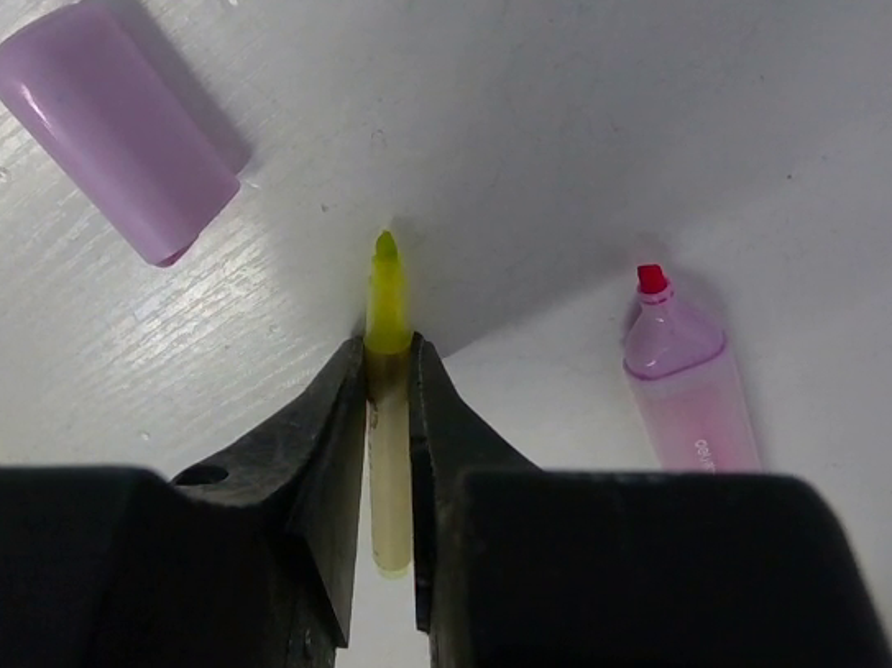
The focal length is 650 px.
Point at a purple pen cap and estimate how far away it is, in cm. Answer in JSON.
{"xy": [71, 74], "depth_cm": 9.8}
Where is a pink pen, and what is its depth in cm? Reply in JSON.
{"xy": [680, 368], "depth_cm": 14.3}
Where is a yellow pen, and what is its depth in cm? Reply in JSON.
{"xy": [388, 335], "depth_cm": 13.9}
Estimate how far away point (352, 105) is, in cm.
12.0
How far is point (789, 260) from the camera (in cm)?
14.3
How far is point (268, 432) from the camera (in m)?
0.09
